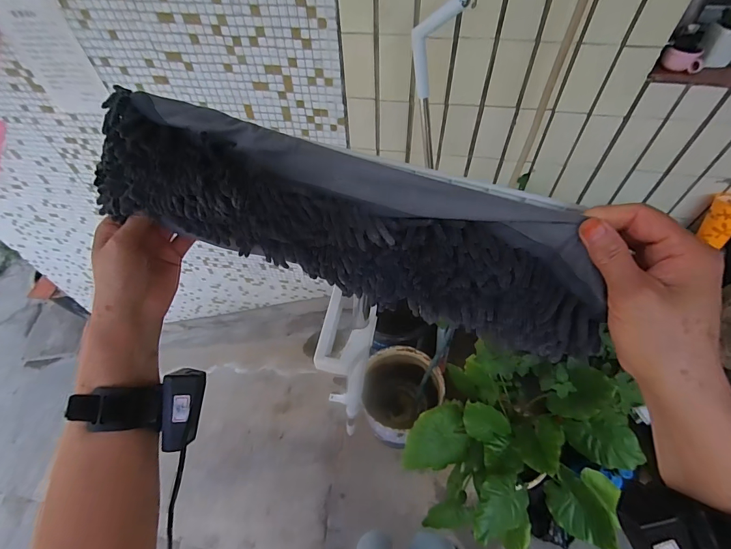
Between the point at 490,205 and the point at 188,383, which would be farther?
the point at 188,383

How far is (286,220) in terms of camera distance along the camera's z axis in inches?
11.60

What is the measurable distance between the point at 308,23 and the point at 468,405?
99.0cm

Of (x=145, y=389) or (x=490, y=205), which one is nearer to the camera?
(x=490, y=205)

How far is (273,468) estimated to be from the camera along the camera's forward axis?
1.473 meters

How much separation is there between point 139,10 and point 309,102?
418 mm

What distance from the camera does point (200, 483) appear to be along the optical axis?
1568mm

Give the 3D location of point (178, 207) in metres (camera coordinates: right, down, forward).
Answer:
(-0.160, -0.057, 0.318)

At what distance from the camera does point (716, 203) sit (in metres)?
0.977

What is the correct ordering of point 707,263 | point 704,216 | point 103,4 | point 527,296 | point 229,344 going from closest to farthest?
point 707,263 < point 527,296 < point 103,4 < point 704,216 < point 229,344

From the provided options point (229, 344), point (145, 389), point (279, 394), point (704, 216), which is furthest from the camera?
point (229, 344)

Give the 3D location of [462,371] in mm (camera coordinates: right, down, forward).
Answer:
(303, 303, 1160)

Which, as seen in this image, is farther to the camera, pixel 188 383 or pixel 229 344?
pixel 229 344

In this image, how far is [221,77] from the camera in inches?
37.47

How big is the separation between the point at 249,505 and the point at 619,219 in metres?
1.616

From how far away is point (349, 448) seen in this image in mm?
1408

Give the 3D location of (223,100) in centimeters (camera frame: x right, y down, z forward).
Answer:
(-37.9, -46.6, 99.6)

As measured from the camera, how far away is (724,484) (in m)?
0.223

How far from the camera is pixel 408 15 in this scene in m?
0.797

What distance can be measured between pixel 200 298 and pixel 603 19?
5.990ft

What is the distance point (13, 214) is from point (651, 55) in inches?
86.21

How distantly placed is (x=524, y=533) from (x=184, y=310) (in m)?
1.737

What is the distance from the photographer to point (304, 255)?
1.087ft
